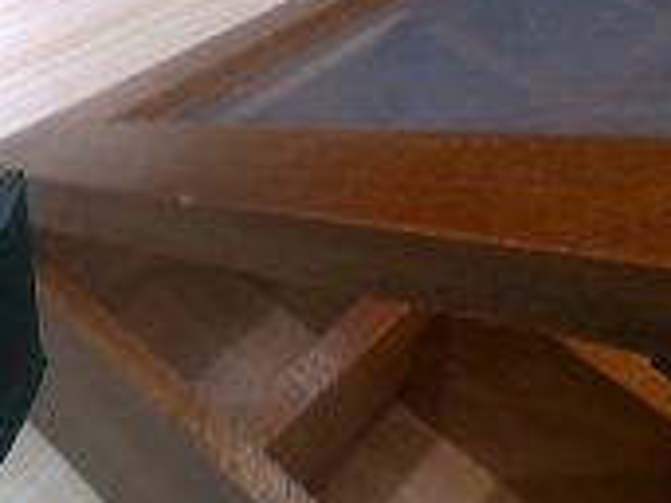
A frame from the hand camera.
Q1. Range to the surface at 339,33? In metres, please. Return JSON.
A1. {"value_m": 0.213}

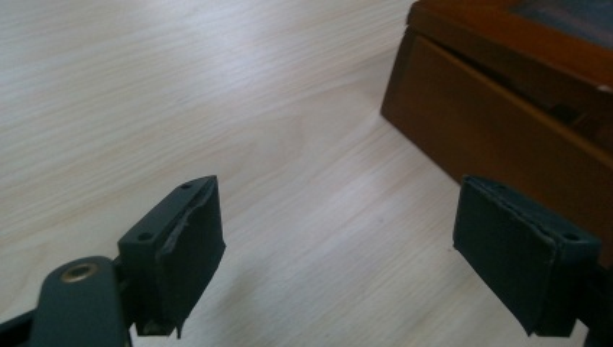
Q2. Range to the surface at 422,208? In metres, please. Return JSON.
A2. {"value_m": 0.143}

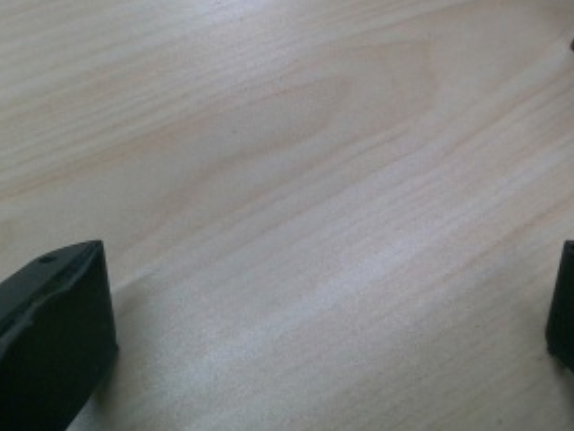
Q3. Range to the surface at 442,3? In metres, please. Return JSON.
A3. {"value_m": 0.148}

